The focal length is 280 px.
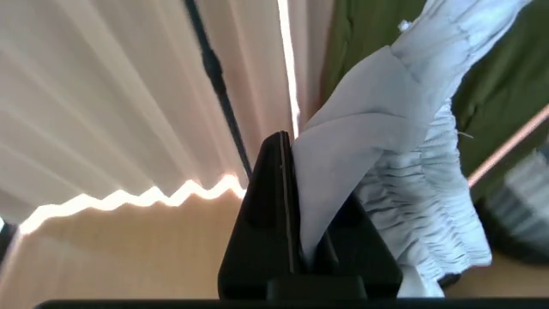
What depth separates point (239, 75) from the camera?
32.64 inches

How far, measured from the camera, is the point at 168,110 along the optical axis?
2.880 ft

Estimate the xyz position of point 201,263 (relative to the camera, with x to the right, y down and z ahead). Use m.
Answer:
(-0.293, 0.459, 1.194)

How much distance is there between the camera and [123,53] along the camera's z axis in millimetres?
680

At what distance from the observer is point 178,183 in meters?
1.310

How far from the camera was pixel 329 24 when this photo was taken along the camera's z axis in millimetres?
669

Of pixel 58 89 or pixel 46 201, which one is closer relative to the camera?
pixel 58 89

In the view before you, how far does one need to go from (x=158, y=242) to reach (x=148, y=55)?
883 millimetres

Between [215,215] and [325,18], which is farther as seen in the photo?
[215,215]

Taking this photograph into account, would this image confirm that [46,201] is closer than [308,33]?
No

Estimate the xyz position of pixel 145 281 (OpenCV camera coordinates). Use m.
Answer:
(-0.529, 0.535, 1.190)

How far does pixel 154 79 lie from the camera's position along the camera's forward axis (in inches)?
30.30

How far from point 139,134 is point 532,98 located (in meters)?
1.036

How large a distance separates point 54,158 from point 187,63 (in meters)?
0.718

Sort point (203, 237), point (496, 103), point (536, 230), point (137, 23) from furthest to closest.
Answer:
point (203, 237)
point (536, 230)
point (137, 23)
point (496, 103)

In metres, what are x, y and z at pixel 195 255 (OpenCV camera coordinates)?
(-0.324, 0.430, 1.216)

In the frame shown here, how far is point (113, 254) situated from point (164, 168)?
48.3cm

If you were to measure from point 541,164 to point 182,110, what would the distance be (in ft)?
3.335

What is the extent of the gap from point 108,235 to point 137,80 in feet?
3.000

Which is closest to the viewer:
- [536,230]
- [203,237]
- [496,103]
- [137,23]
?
[496,103]

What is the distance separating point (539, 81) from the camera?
406 millimetres

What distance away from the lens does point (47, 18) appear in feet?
2.075

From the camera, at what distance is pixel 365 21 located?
579mm
